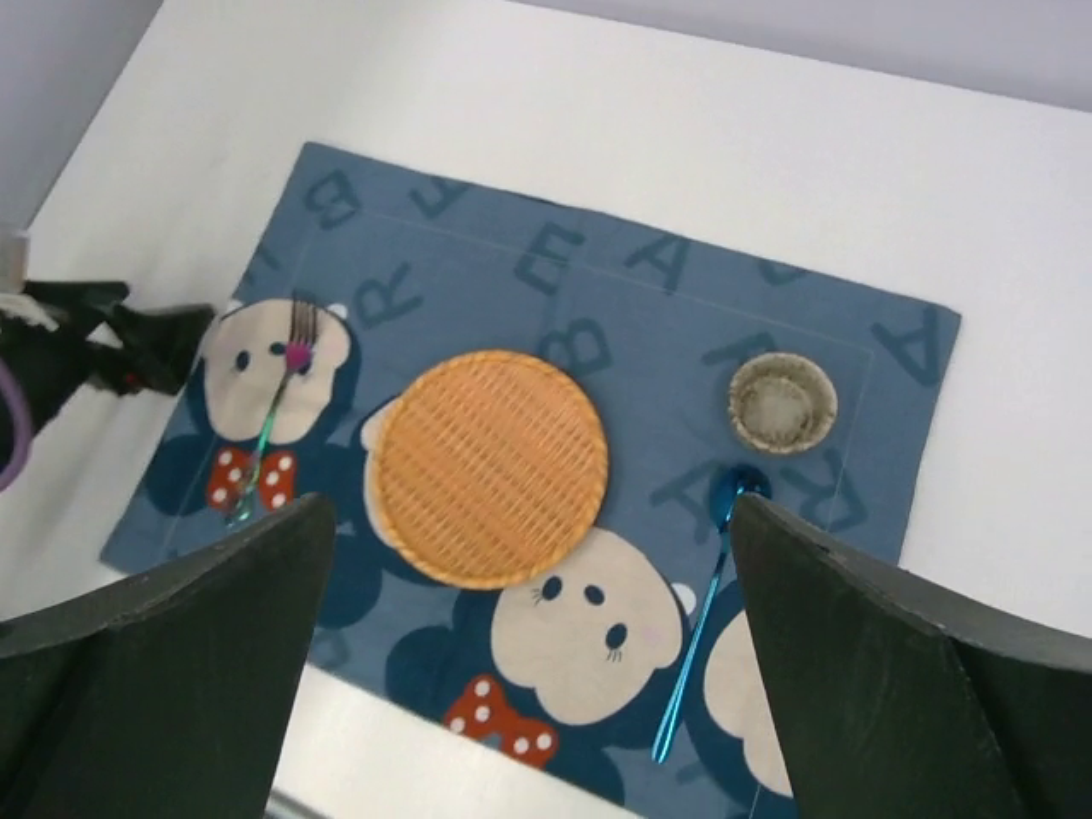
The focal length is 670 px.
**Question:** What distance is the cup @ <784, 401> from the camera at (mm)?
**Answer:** 489 mm, roughly.

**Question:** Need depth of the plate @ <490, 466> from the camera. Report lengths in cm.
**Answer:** It's about 51.1 cm away.

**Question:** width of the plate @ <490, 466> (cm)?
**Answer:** Maybe 18.4 cm.

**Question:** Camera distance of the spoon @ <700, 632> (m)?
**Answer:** 0.460 m, roughly.

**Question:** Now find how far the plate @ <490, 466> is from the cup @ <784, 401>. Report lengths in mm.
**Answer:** I get 223 mm.

